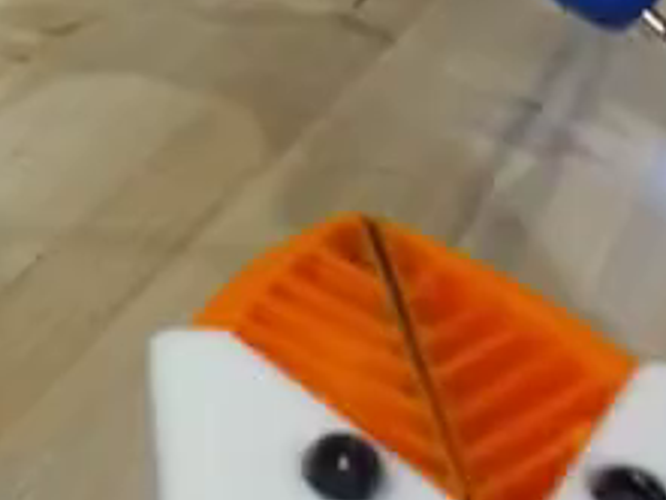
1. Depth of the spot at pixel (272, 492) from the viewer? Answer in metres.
0.111 m
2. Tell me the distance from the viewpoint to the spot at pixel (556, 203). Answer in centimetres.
53.9 cm
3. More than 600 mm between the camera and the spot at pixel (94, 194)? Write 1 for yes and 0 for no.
0
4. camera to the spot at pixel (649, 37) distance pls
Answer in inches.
27.6 in
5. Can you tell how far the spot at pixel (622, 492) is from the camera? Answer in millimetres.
121 mm
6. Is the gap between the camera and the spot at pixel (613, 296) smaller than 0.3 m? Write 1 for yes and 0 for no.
0
